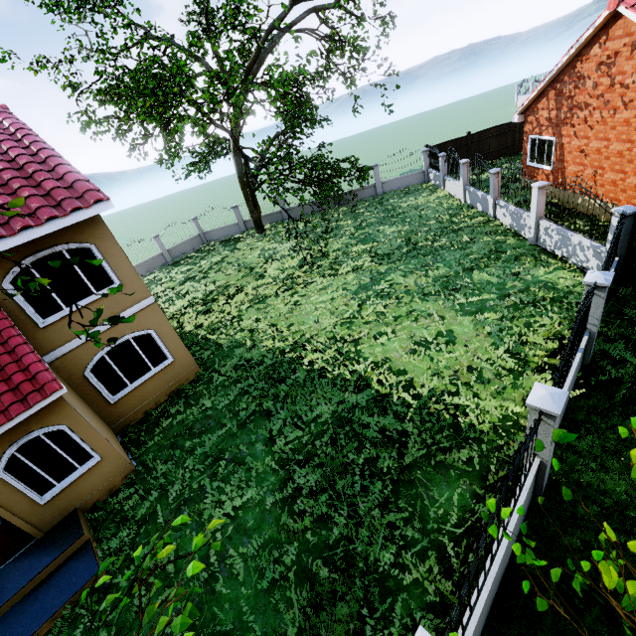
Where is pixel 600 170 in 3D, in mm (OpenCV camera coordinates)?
(10905, -5692, 12266)

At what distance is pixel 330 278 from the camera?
49.6ft

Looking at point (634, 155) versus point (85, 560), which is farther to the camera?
point (634, 155)

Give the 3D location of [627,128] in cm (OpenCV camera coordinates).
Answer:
(1053, -644, 1081)

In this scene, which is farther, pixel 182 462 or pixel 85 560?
pixel 182 462

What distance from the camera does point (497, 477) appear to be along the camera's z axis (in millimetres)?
6418

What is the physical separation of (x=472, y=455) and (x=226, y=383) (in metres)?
7.61

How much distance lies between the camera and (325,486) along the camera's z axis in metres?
6.80

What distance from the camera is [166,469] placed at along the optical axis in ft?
27.8

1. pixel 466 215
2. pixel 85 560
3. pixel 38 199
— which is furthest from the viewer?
pixel 466 215

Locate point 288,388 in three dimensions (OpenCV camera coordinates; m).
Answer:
(-0.90, 2.16, 9.80)

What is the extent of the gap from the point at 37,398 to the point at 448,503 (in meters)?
8.72

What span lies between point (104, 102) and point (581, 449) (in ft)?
79.8

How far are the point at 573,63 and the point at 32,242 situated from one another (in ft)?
63.0

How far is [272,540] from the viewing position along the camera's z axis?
652cm

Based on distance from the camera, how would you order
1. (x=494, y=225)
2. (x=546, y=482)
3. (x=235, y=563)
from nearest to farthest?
(x=546, y=482) → (x=235, y=563) → (x=494, y=225)

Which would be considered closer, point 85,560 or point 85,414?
point 85,560

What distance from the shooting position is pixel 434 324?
1059cm

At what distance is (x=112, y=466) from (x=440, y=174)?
22551 millimetres

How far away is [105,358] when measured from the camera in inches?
378

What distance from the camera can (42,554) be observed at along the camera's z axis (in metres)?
7.12

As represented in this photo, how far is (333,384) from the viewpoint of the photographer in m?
9.66

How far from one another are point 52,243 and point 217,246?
17.6 metres
